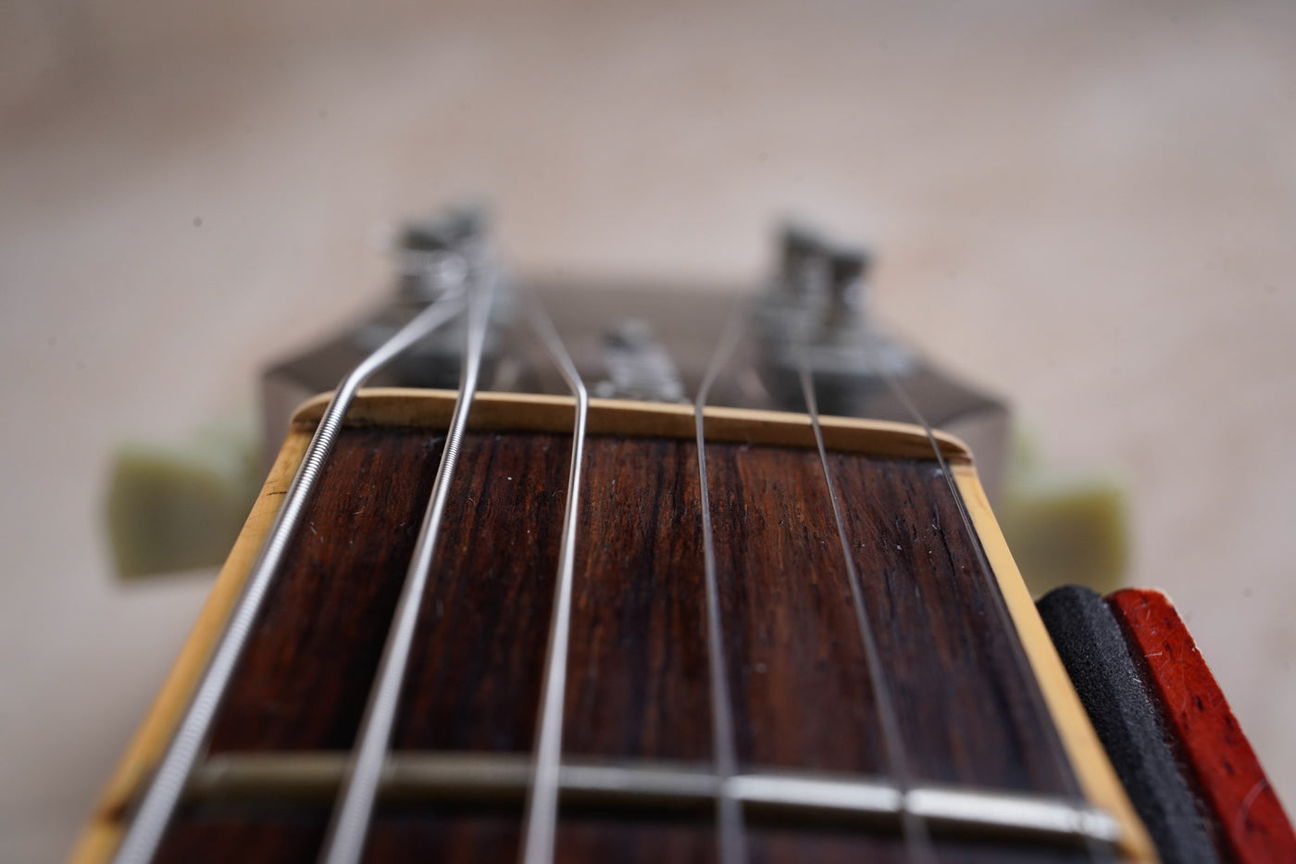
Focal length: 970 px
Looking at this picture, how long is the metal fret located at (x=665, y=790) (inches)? It comes to about 1.6 inches.
